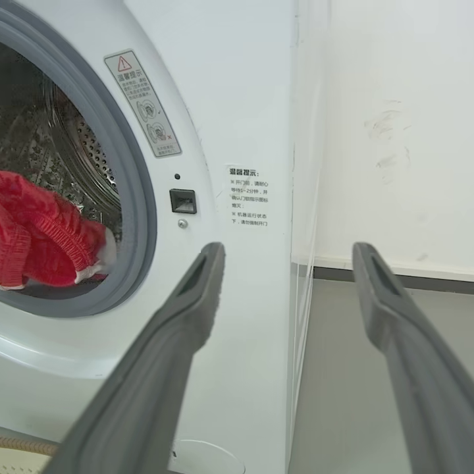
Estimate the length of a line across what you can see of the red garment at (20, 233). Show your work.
Physical size: about 12.1 cm
Opposite edges: (18, 175), (22, 287)
Size in the image = sqrt((22 - 18)^2 + (287 - 175)^2) = 112 px
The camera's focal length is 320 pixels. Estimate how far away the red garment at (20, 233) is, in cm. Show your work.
Depth = focal length * physical size / size in the image = 320 * 12.1 / 112 = 34.6 cm
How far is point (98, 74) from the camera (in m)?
0.251
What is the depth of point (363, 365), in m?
0.723
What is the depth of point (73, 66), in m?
0.249
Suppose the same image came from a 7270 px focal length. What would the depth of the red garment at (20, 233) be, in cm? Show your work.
Depth = focal length * physical size / size in the image = 7270 * 12.1 / 112 = 785.4 cm
